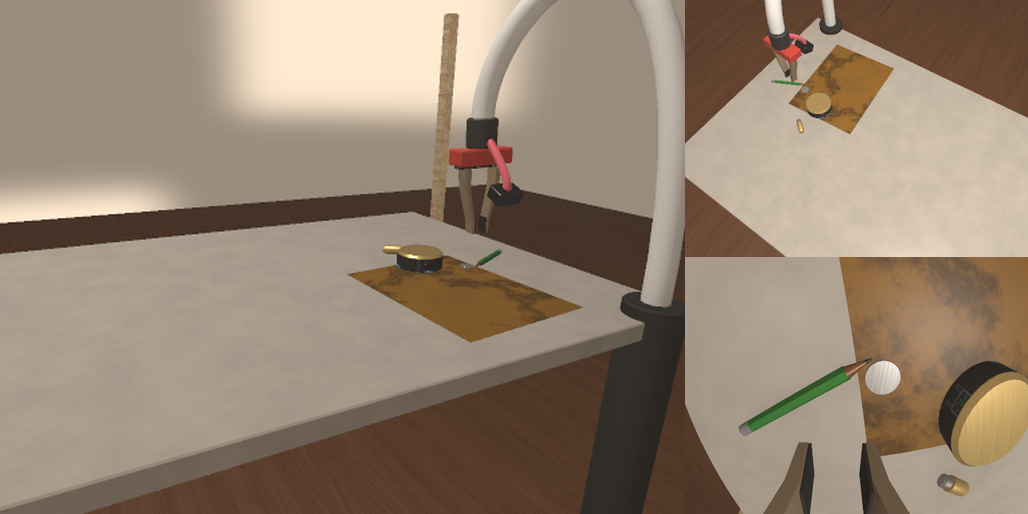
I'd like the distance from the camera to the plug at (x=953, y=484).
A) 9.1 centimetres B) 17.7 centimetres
B
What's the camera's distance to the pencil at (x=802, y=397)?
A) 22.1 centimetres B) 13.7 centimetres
B
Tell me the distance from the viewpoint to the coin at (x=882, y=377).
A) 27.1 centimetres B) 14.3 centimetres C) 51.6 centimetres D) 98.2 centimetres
B
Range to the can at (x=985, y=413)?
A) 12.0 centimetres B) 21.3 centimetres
A
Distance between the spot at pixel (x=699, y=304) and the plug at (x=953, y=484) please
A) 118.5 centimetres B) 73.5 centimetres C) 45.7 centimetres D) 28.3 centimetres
D
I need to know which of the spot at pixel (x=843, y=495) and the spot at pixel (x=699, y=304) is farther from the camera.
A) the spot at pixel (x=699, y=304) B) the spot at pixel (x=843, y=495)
B
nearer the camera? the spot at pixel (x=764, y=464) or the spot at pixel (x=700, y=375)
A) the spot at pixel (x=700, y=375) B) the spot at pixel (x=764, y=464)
A
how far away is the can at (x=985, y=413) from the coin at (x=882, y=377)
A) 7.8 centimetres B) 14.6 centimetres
A
